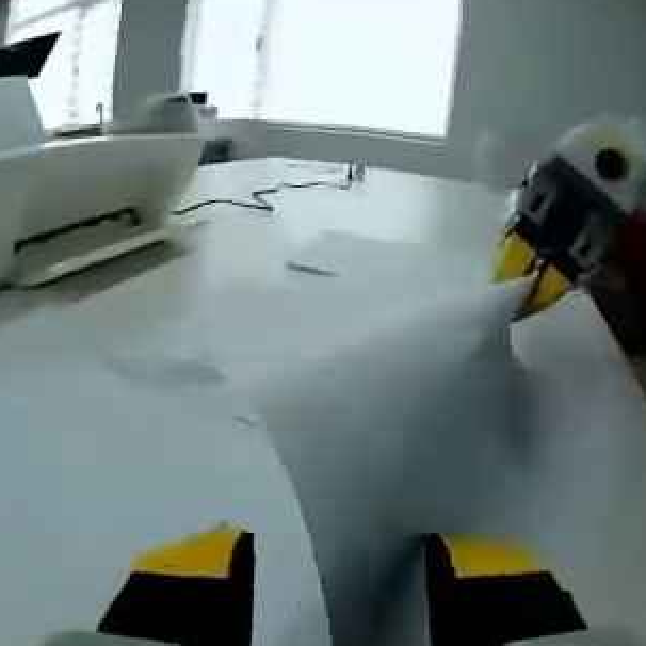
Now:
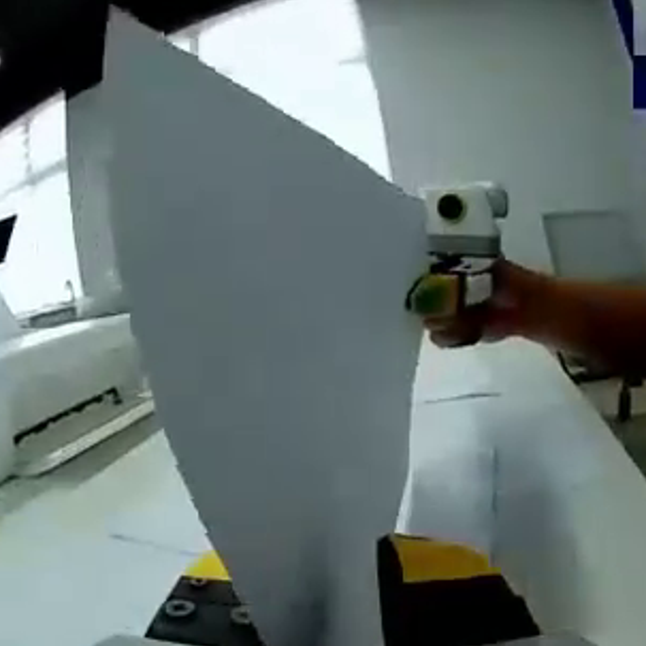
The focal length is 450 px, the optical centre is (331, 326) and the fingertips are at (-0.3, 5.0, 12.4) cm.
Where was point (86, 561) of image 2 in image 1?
[72, 390]
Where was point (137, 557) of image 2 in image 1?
[132, 393]
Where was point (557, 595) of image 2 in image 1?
[575, 553]
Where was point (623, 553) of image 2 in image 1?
[641, 521]
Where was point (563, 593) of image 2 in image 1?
[580, 551]
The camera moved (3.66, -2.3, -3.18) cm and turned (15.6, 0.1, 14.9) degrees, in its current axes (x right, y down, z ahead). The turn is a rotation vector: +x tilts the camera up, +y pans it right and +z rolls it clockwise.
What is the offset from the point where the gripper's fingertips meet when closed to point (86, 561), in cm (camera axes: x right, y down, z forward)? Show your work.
In image 1: (72, 390)
Lens distortion: too large to triangulate
Estimated depth ≈ 26.9 cm
Right of the camera ≈ -18.6 cm
Down from the camera ≈ 17.8 cm
From the fingertips = (right, down, depth) - fingertips = (-18.6, 17.8, 26.9) - (-0.3, 5.0, 12.4) = (-18.3, 12.8, 14.5) cm
Is that point where the fingertips would close? no
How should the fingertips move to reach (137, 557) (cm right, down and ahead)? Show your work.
In image 1: (132, 393)
Lens distortion: too large to triangulate
Estimated depth ≈ 27.8 cm
Right of the camera ≈ -14.3 cm
Down from the camera ≈ 17.0 cm
From the fingertips = (right, down, depth) - fingertips = (-14.3, 17.0, 27.8) - (-0.3, 5.0, 12.4) = (-14.0, 12.0, 15.4) cm
Is that point where the fingertips would close? no
